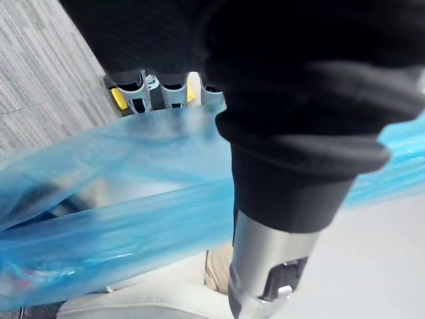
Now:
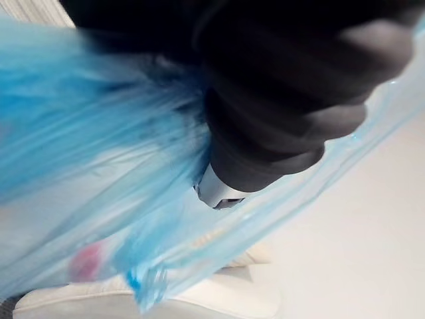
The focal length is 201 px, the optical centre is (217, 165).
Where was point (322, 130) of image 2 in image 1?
moved
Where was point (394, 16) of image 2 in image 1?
on the gripper
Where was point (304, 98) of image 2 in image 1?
on the gripper
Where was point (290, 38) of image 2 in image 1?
on the gripper
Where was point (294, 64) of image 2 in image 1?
on the gripper
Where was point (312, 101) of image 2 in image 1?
on the gripper
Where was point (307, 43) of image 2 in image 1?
on the gripper
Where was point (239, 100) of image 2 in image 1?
on the gripper
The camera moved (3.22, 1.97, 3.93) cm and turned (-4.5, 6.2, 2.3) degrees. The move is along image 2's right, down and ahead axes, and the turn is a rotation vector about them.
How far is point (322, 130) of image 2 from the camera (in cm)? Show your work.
Match in image 1: it moved, so can't triangulate
Depth: about 7.4 cm
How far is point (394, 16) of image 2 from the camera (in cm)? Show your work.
Match in image 1: it moves with the camera, so can't triangulate
Depth: about 4.7 cm
